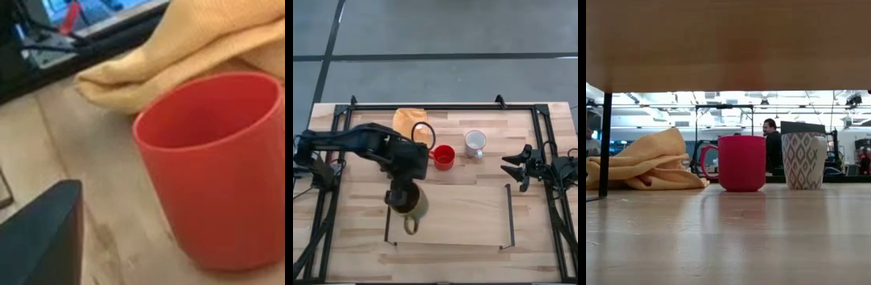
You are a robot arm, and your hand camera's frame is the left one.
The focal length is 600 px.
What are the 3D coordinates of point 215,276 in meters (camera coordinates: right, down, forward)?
(0.042, 0.077, 0.351)

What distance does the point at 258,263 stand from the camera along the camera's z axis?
0.335 metres

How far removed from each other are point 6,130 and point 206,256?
38.3 centimetres

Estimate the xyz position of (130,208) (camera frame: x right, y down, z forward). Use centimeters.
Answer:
(-0.9, 4.8, 44.5)

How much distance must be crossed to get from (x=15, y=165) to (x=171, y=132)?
9.97 inches

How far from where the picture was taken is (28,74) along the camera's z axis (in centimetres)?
75.3

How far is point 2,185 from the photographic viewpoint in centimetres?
55.2

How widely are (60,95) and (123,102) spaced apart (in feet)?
0.649

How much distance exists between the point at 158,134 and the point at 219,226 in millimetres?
70

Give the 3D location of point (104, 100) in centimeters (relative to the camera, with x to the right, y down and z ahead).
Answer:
(-3.5, -3.8, 54.8)

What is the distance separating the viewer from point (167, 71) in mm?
511

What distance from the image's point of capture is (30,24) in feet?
2.560

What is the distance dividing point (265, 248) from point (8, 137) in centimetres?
38.6

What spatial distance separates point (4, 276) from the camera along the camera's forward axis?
69 millimetres

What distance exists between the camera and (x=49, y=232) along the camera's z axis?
8.2 cm

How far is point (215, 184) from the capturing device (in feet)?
1.012

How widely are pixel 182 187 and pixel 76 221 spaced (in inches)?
8.96

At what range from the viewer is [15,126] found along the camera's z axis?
2.195 ft
